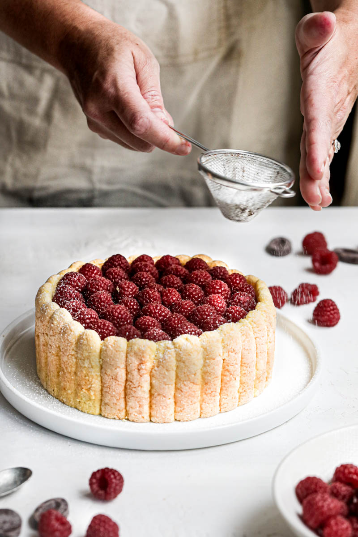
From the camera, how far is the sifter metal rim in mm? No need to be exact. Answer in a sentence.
That's 689 mm.
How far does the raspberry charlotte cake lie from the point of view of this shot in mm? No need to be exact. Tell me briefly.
687 mm, roughly.
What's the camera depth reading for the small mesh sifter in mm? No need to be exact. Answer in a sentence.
The camera is 799 mm from the small mesh sifter.
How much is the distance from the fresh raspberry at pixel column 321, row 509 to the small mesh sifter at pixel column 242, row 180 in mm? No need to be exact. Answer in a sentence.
It's about 339 mm.
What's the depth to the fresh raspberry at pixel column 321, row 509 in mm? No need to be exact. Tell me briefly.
Close to 550 mm.
